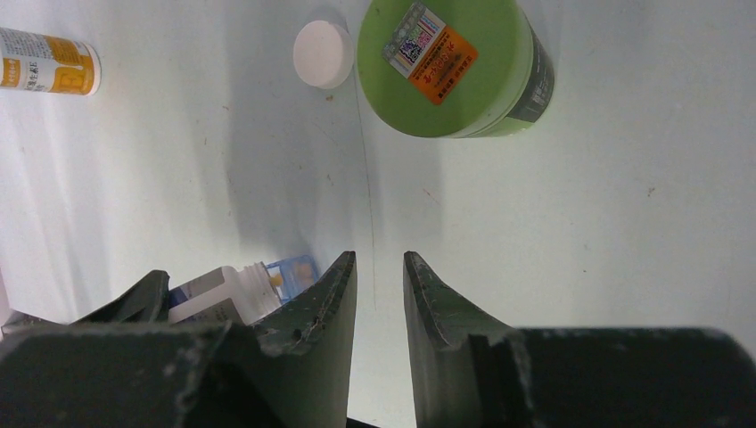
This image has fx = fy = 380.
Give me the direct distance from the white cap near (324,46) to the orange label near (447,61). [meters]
0.15 meters
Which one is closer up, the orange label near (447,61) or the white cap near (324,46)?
the orange label
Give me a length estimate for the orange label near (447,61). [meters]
0.02 meters
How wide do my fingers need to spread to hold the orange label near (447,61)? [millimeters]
12 millimeters
